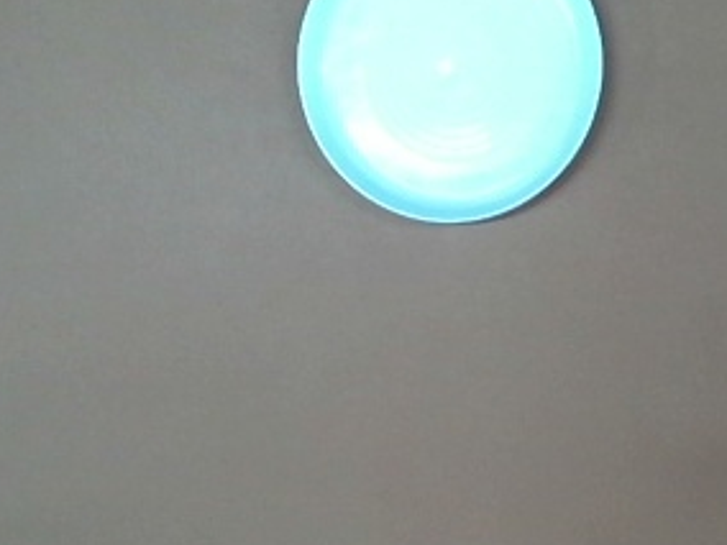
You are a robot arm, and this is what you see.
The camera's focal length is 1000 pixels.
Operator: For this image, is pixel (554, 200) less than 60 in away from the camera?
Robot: yes
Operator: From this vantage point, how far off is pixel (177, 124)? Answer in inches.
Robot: Around 26.4 in.
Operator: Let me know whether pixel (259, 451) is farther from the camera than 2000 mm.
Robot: no
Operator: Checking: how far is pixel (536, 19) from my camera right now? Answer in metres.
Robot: 0.602 m or so.
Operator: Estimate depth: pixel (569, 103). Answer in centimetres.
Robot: Close to 59.8 cm.
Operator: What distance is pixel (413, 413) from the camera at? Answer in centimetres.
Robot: It's roughly 64.5 cm from the lens.
